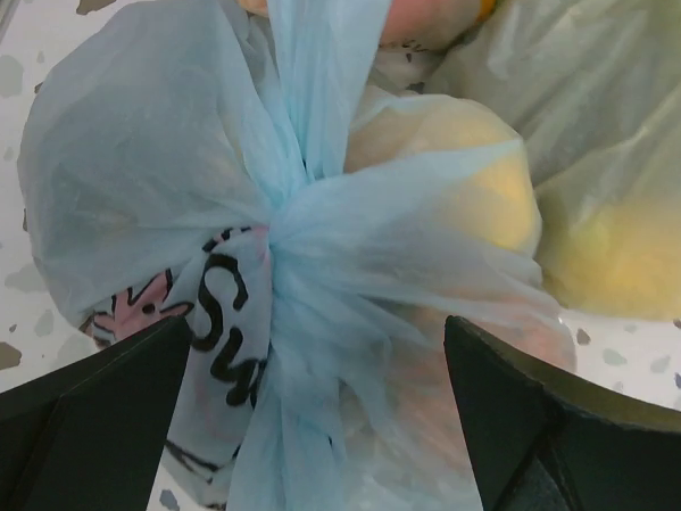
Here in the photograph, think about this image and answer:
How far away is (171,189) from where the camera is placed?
0.150 meters

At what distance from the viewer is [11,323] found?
0.256m

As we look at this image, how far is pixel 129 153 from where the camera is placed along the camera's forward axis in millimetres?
150

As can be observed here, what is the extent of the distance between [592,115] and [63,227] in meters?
0.213

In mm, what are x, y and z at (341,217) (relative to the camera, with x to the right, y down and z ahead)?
(0, -13, 154)

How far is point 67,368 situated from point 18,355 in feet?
0.677

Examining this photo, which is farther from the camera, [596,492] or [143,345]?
[143,345]

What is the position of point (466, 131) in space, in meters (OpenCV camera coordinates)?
(0.048, -0.047, 0.167)

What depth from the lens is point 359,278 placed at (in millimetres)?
157

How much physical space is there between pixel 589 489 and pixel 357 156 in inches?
4.83

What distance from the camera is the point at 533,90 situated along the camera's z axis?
190mm

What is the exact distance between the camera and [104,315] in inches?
6.92

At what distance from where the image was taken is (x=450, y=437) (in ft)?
0.570

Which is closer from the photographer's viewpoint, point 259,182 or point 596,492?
point 596,492

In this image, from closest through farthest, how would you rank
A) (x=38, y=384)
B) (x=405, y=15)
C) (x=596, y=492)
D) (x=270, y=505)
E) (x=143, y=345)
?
1. (x=596, y=492)
2. (x=38, y=384)
3. (x=143, y=345)
4. (x=270, y=505)
5. (x=405, y=15)

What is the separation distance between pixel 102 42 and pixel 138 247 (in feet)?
0.246

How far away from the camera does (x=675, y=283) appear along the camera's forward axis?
183 millimetres

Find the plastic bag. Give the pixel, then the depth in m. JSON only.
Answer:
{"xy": [116, 170], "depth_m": 0.152}
